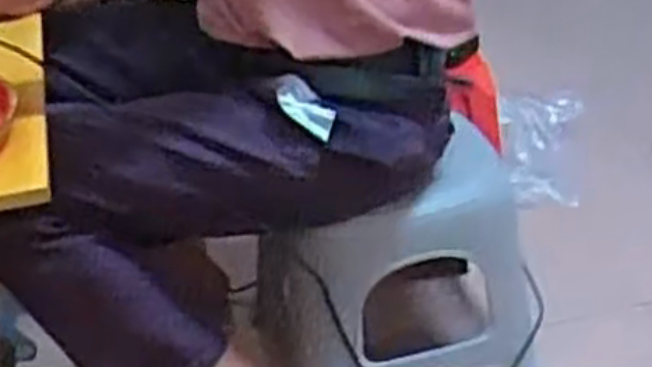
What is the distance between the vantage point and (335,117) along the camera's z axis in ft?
3.468

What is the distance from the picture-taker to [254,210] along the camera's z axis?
1083 mm

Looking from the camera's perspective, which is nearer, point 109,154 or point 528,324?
point 109,154

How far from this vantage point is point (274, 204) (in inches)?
42.58

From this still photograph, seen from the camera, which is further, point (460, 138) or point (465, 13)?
point (460, 138)

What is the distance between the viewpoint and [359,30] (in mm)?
1030

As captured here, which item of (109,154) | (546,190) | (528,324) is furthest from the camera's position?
(546,190)

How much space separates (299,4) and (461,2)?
0.188m

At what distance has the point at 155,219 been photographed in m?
1.060

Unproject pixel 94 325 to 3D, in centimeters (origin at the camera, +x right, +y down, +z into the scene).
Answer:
(-25.2, 15.5, 113.1)

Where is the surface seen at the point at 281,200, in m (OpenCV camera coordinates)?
(-0.046, 0.017, 1.079)

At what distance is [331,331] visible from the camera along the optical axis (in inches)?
47.66

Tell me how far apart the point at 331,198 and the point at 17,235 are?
0.326 meters

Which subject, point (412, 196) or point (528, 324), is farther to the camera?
point (528, 324)

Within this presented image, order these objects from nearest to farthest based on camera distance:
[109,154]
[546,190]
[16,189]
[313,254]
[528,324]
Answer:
[16,189]
[109,154]
[313,254]
[528,324]
[546,190]

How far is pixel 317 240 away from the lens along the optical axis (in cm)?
115.1

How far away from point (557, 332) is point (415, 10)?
0.503 metres

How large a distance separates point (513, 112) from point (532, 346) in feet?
1.903

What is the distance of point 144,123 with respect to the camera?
1.040 metres

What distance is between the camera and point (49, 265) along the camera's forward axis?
107.2 cm

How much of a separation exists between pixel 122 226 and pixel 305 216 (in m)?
0.193

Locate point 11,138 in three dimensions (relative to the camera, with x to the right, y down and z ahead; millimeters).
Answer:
(-287, -41, 949)

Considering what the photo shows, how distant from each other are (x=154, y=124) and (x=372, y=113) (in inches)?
8.64
